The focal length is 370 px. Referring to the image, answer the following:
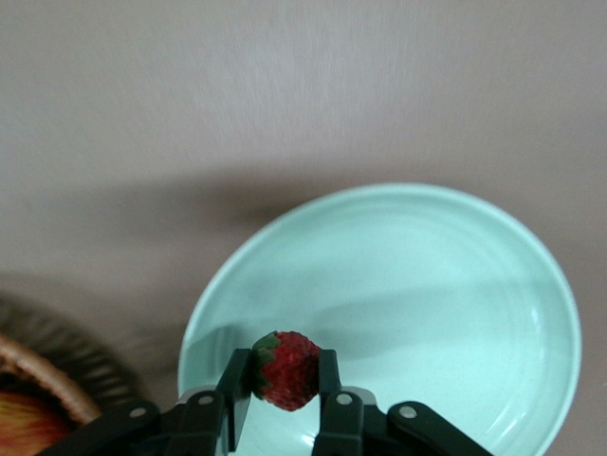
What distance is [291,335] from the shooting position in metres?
0.163

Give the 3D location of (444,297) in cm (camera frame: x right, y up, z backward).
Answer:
(7.3, -3.5, -19.3)

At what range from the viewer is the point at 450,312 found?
19.5 centimetres

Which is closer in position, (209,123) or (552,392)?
(209,123)

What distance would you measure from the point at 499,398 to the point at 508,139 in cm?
14.1

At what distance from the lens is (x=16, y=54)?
0.523 feet

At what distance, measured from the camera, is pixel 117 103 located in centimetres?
16.6

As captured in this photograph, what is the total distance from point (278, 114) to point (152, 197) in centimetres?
7.2

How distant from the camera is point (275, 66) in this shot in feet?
0.546

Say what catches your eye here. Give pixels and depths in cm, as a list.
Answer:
- red strawberry [284,370]: 14.9 cm
- pale mint plate [427,285]: 19.1 cm

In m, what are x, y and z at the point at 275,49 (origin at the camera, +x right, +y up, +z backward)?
(-0.014, 0.082, -0.165)

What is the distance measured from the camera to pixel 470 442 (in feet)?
0.314

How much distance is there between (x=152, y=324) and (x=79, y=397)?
4.4cm

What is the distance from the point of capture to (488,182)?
18.5 cm

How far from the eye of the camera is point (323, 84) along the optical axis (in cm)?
16.9

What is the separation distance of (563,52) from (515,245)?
94mm
